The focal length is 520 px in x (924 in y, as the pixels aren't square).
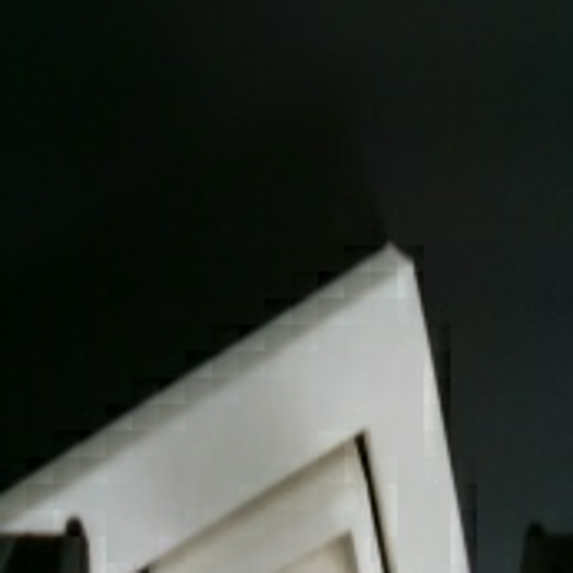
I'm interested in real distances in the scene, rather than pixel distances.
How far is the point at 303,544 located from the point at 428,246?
0.07 meters

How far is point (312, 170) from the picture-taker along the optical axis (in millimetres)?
176

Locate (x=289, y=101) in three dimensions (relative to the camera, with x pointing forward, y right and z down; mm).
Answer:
(174, 1, -35)

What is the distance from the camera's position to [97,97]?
0.564ft

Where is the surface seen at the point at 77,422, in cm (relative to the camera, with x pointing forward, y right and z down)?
(18.0, -7.3, 2.7)

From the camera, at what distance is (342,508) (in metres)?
0.15

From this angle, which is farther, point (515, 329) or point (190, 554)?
point (515, 329)

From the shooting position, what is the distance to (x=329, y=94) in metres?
0.17

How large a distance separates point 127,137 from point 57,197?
0.086ft

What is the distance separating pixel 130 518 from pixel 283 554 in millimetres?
46

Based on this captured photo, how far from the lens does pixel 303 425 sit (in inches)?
6.08

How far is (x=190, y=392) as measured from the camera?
162mm

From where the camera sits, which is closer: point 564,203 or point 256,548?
point 256,548

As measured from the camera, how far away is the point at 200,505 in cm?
15.5

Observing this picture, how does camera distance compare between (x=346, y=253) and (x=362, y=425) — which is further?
(x=346, y=253)

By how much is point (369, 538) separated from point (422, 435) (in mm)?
23

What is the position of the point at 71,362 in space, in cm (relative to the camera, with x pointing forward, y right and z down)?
(17.9, -7.4, 1.5)

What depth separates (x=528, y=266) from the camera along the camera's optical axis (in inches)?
7.13

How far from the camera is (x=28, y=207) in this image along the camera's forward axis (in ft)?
0.57

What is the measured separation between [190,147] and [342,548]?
3.44 inches

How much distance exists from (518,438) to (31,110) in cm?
17.8
